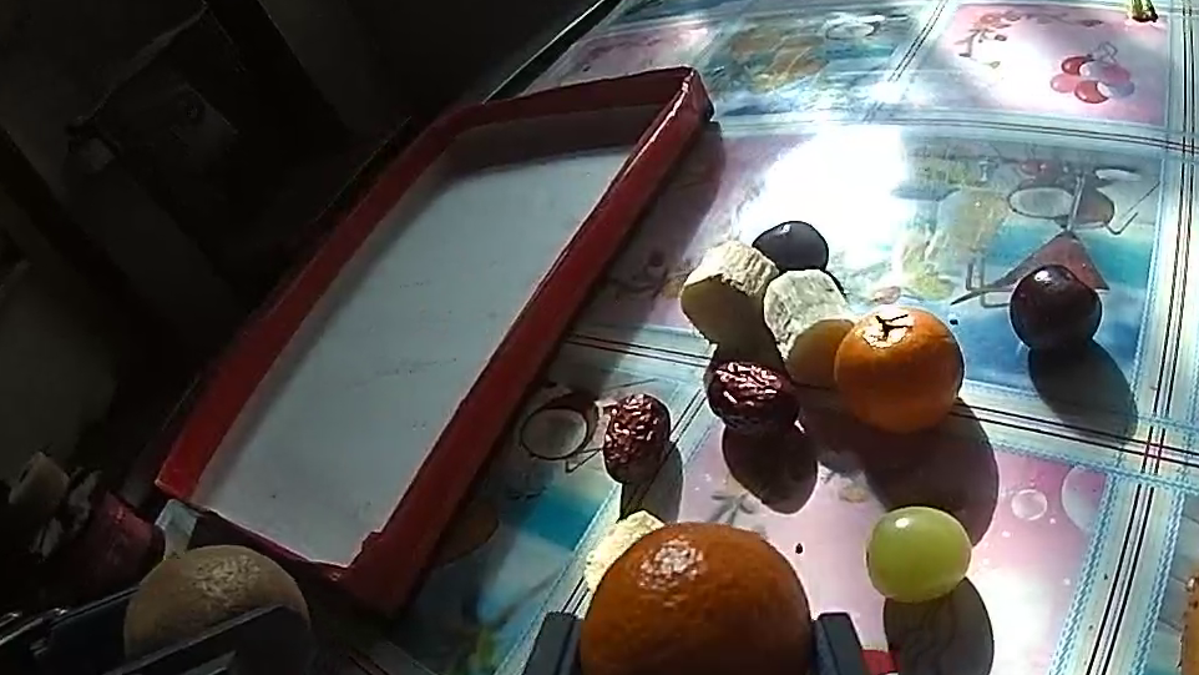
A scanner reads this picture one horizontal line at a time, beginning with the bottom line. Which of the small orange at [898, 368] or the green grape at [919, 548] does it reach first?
The green grape
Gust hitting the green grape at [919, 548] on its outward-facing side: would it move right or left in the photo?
Left
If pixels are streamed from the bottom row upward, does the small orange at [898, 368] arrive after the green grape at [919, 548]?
Yes
